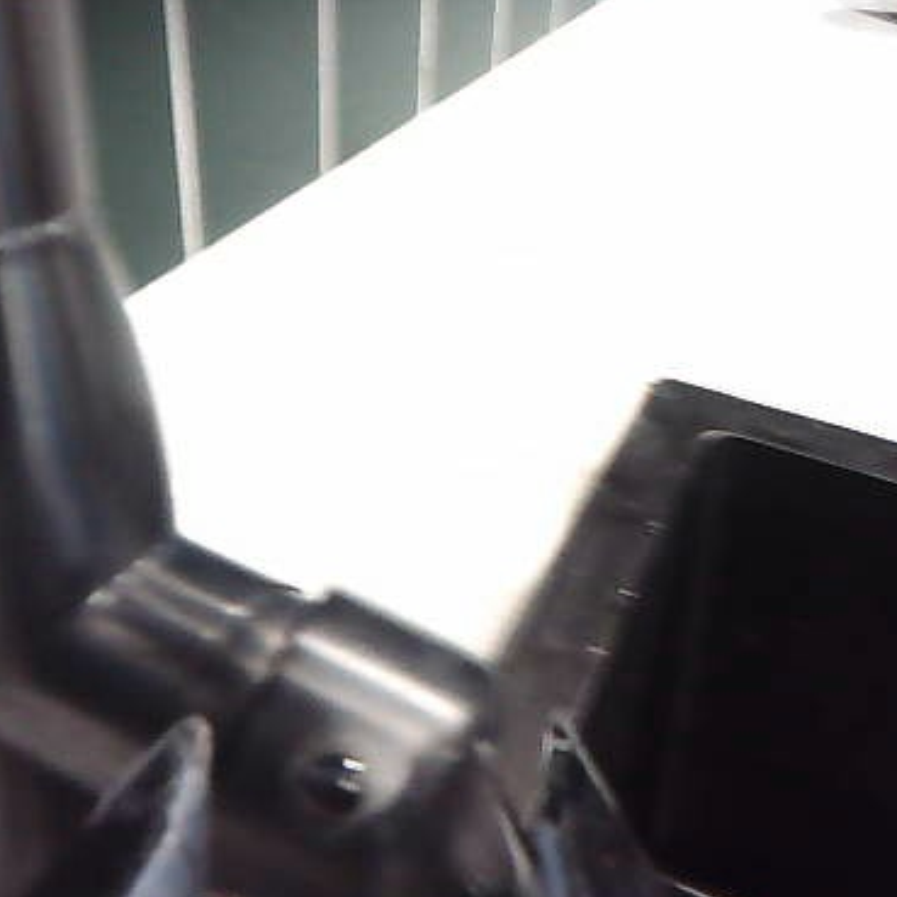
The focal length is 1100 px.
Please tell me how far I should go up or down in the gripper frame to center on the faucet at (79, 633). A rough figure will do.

3 centimetres down.

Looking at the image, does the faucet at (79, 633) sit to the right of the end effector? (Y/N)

N.

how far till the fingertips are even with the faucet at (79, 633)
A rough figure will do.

5 centimetres.

